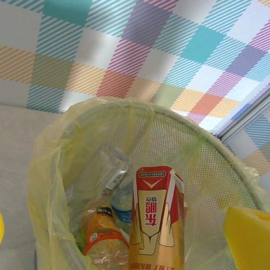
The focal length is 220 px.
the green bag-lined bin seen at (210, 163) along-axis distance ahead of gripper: 21 cm.
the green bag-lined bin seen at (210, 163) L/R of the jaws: Right.
